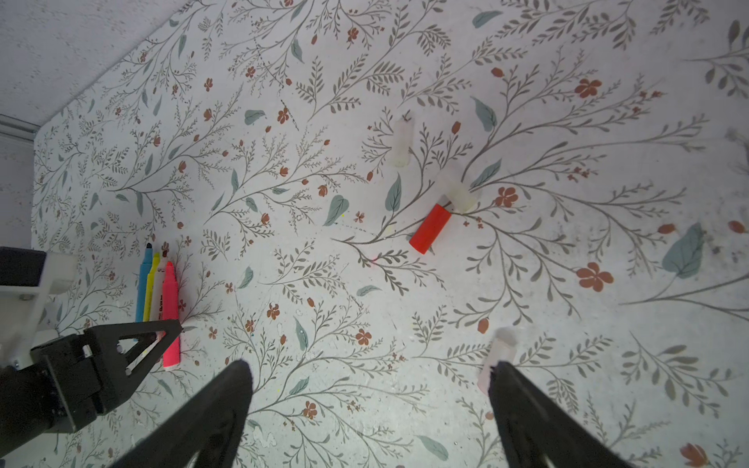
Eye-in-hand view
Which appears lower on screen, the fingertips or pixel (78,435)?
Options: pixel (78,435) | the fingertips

pixel (78,435)

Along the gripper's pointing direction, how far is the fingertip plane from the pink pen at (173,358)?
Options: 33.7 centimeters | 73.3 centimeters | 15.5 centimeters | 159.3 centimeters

15.5 centimeters

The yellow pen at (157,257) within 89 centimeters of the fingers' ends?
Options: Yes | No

Yes

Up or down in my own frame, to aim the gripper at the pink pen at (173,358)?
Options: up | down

down

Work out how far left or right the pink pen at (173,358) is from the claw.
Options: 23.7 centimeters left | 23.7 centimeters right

23.7 centimeters left

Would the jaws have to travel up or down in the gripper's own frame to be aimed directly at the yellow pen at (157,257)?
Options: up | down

down

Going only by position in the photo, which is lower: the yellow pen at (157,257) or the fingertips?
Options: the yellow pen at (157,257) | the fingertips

the fingertips

